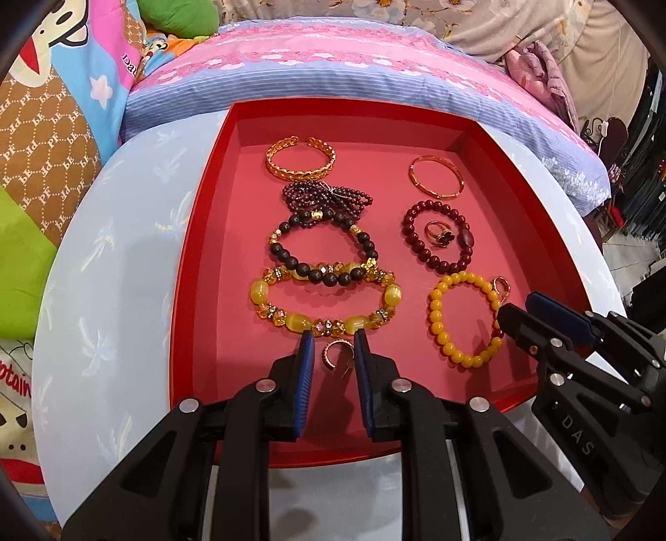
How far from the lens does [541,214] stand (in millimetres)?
152

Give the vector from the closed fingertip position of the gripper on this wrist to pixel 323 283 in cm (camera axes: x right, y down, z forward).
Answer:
(-0.5, -2.7, 1.7)

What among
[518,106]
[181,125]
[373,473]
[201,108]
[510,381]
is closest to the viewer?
[373,473]

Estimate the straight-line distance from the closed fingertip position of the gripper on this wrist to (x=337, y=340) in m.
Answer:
0.006

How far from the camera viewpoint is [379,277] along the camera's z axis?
0.500 ft

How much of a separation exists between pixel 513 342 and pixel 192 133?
37.5cm

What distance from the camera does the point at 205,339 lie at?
11.2 cm

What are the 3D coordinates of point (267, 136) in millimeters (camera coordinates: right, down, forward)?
(-61, -123, 206)

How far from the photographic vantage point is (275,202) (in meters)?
0.181

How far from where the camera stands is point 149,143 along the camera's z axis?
231 mm

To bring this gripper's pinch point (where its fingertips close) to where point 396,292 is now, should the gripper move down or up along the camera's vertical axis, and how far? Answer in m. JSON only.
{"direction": "up", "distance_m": 0.022}

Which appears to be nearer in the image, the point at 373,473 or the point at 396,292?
the point at 373,473

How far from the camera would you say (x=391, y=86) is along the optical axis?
307 millimetres

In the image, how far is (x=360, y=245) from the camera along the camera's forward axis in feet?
0.551

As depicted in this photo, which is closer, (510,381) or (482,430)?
(482,430)

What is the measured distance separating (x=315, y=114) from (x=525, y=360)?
260 mm

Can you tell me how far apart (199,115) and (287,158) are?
0.613ft

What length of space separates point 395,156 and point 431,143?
49mm

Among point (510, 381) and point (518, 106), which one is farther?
point (518, 106)

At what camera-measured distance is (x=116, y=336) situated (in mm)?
121

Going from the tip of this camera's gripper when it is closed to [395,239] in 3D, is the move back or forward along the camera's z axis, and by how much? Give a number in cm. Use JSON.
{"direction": "forward", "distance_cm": 4.4}

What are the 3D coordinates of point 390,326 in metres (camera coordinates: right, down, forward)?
(0.033, 0.032, 0.143)

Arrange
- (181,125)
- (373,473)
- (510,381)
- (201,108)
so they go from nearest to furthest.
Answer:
(373,473)
(510,381)
(181,125)
(201,108)

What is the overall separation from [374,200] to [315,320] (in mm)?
106

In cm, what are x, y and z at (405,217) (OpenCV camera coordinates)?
(5.4, -4.0, 18.2)

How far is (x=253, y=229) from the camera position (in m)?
0.167

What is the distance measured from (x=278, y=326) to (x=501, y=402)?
0.134 metres
